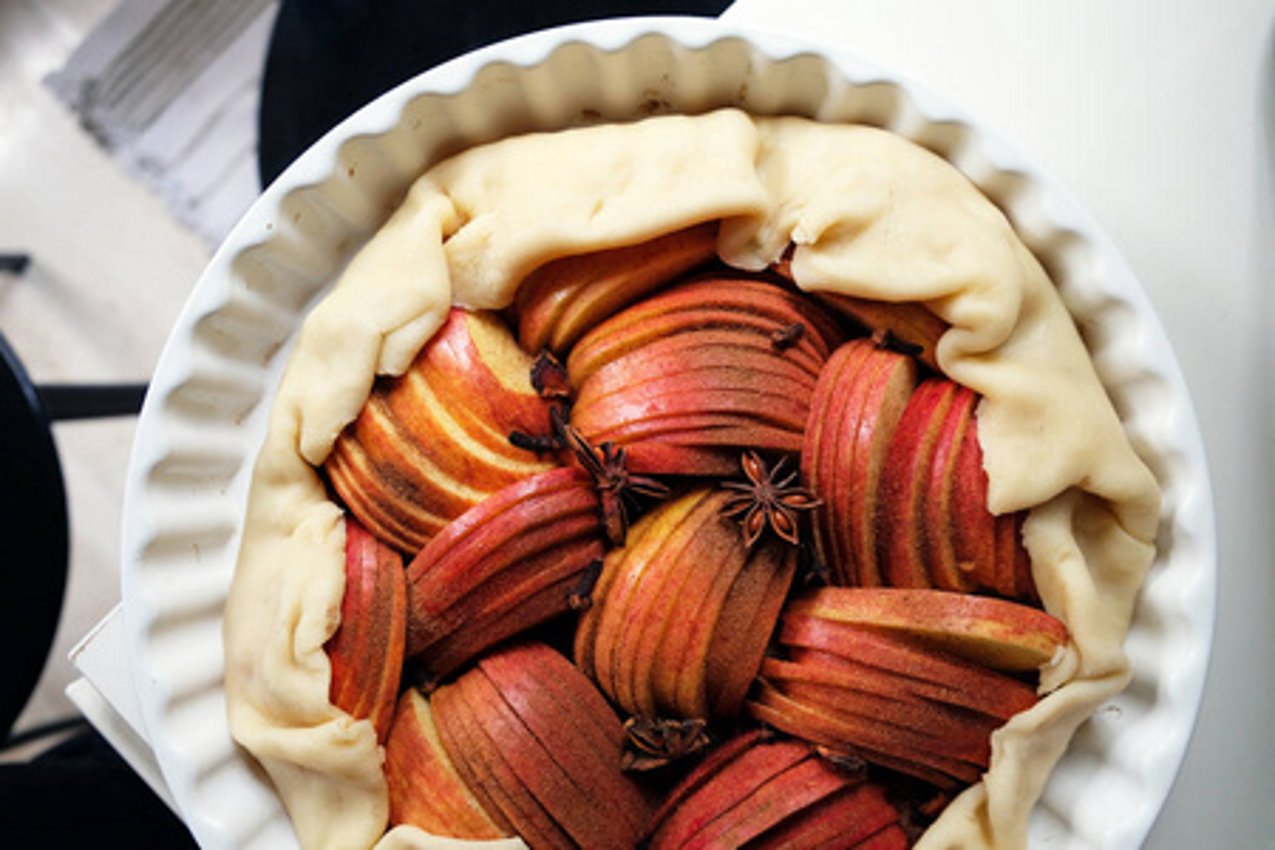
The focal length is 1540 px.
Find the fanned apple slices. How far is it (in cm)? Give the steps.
Pixel: (905, 675)
Edges: (760, 681), (1052, 655)
Size in the image = √((1052 - 760)² + (681 - 655)²) = 293 px
Real size ≈ 7.3 cm
Distance from the camera = focal length · real size / size in the image = 1540 · 7.3 / 293 = 38.4 cm
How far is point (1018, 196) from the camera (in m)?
0.403
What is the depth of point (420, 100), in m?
0.404
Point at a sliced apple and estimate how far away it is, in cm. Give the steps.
Pixel: (944, 621)
Edges: (791, 602), (1066, 641)
Size in the image = √((1066 - 791)² + (641 - 602)²) = 278 px
Real size ≈ 6.8 cm
Distance from the camera = focal length · real size / size in the image = 1540 · 6.8 / 278 = 37.7 cm
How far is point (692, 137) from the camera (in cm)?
40.4
